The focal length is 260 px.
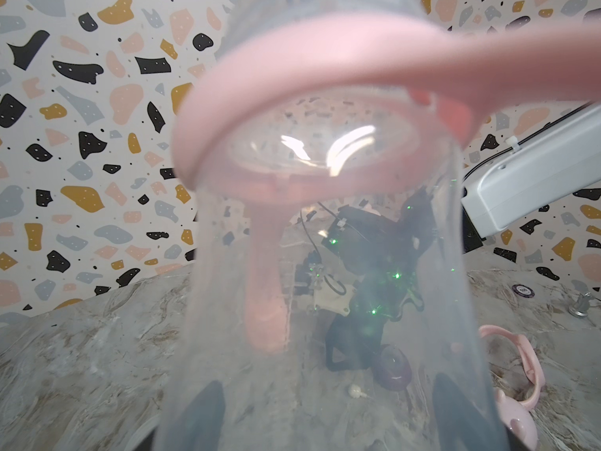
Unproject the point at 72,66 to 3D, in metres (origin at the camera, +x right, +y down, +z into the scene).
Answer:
(-0.356, -0.234, 0.458)

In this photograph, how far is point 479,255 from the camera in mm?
636

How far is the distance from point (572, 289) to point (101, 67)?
99.4 cm

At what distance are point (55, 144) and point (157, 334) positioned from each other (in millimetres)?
341

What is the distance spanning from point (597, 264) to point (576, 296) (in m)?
0.096

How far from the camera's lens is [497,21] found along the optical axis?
0.611 m

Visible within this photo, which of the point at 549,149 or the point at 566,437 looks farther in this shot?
the point at 566,437

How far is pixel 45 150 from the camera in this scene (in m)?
0.473

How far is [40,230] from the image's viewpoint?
503 mm

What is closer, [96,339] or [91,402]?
[91,402]

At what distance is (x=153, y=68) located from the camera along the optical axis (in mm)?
515

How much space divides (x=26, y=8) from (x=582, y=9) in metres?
0.951

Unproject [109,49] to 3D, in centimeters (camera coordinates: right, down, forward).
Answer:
(-31.3, -27.1, 47.5)

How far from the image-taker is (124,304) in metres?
0.542

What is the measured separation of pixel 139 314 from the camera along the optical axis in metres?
0.519

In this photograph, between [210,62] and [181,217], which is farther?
[181,217]

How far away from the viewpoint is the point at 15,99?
17.23 inches
